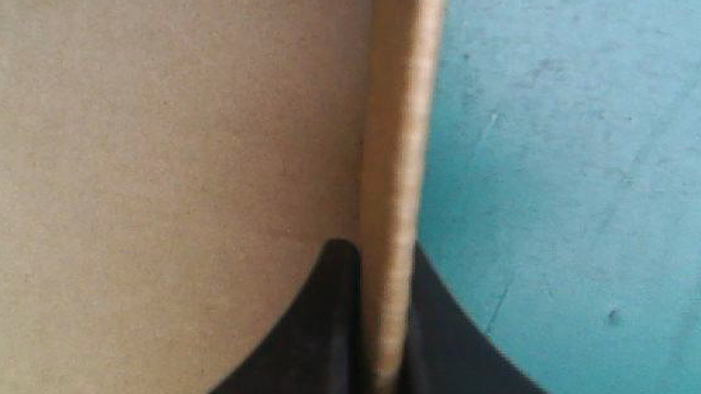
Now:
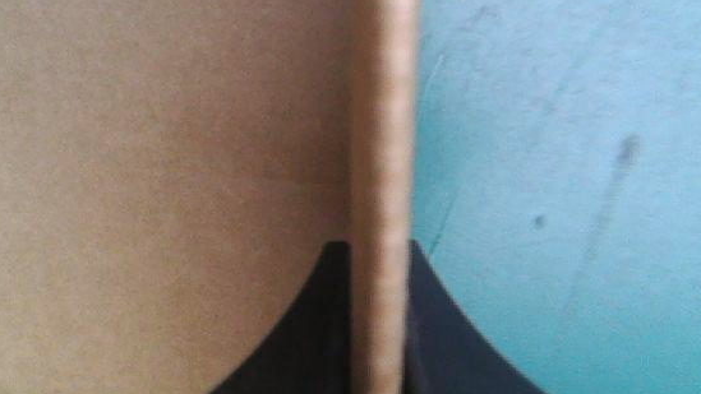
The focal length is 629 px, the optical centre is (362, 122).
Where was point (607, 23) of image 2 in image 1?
[694, 83]
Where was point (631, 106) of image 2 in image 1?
out of view
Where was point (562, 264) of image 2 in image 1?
[641, 371]
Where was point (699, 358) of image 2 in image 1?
out of view
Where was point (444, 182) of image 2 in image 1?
[498, 265]
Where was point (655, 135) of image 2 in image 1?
out of view
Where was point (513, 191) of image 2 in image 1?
[582, 279]
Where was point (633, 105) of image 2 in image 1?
out of view
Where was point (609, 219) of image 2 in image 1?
[700, 319]
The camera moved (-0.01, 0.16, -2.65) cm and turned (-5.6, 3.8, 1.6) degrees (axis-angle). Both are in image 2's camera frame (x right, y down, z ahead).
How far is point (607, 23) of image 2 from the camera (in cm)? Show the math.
In image 1: (694, 83)
Lens distortion: small
With the camera's turn undone = (694, 83) rotated by (5.6, -3.8, -1.6) degrees = (644, 14)
Parallax in x = 644 - 607 = 37 px
Pixels from centre = 644 - 362 = 282 px
Depth = (focal length × move right - pixels from centre × move ahead) / parallax = (629 × (-0.01) - 282 × (-2.65)) / 37 = (-6.29 - (-747.3)) / 37 = 741.01 / 37 = 20.0 cm
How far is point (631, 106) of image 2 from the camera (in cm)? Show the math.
In image 1: out of view, so can't triangulate
Depth by eye ≈ 20.6 cm
